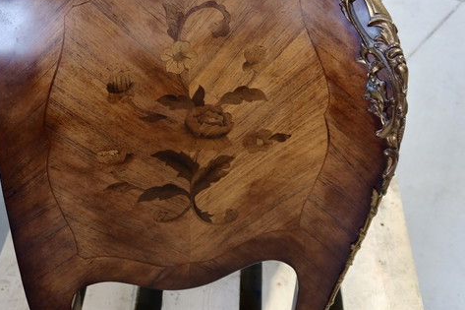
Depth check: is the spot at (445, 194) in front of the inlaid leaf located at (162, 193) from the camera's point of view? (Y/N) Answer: N.
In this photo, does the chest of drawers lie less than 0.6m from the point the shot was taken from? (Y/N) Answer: N.
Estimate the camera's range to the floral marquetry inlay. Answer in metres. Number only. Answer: 1.63
